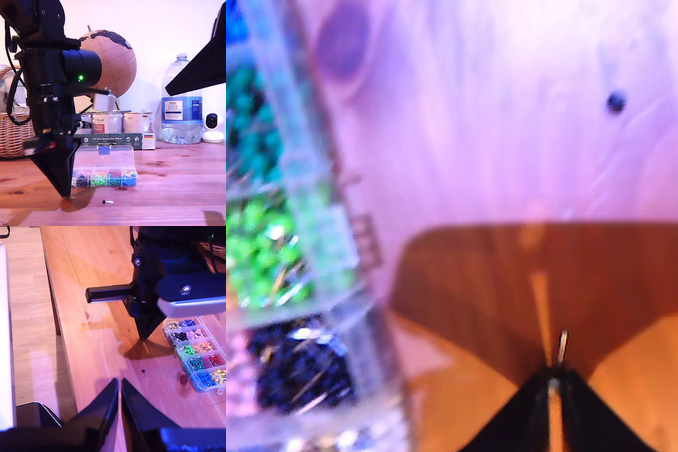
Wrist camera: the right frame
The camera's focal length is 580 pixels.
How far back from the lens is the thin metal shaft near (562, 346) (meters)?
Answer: Roughly 0.128 m.
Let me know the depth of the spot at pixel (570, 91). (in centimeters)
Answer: Somewhere near 11.9 cm.
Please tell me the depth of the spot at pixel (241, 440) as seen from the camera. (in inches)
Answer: It's roughly 5.2 in from the lens.
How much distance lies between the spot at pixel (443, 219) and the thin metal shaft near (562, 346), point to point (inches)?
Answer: That's roughly 1.5 in.
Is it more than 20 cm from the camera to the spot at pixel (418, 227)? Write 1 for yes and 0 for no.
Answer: 0
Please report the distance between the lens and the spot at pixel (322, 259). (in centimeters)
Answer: Depth: 12.3 cm.
